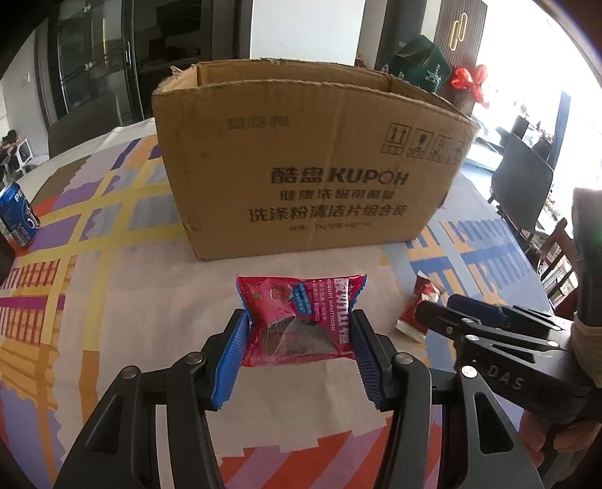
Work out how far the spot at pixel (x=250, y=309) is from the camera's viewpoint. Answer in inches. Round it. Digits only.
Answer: 5
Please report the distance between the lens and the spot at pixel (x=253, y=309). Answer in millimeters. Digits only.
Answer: 119
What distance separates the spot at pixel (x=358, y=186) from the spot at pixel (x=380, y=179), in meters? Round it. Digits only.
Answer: 0.02
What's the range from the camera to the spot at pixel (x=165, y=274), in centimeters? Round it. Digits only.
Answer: 19
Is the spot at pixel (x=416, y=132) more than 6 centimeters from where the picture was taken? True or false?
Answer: true
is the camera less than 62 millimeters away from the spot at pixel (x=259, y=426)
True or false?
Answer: false
